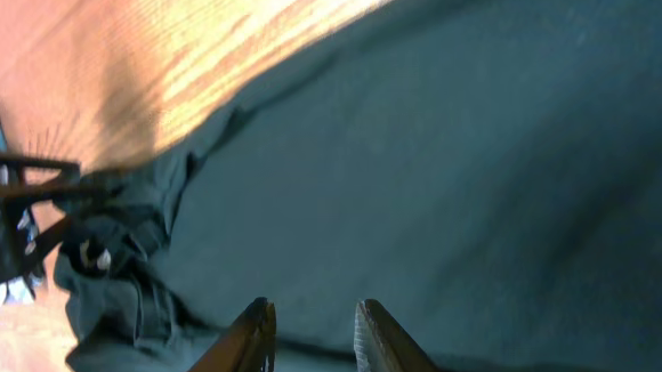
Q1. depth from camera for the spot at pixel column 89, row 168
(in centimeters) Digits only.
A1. 38.8

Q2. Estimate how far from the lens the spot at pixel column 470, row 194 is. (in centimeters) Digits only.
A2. 19.0

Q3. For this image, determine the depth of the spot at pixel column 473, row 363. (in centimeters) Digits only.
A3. 20.9

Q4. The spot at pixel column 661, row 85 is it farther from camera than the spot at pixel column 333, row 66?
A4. Nope.

